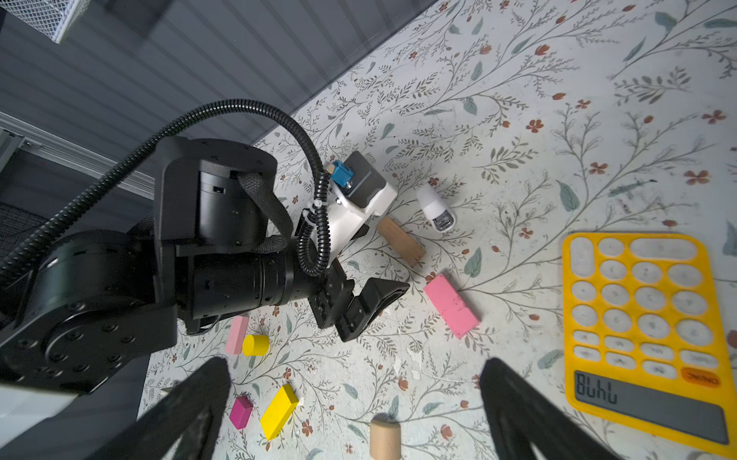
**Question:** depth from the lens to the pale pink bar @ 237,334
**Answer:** about 464 mm

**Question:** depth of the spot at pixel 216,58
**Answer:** about 545 mm

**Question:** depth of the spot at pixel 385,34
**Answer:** about 526 mm

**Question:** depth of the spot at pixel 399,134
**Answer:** about 419 mm

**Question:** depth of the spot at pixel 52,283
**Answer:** about 144 mm

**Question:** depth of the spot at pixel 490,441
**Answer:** about 237 mm

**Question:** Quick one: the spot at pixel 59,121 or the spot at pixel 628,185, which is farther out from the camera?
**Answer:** the spot at pixel 59,121

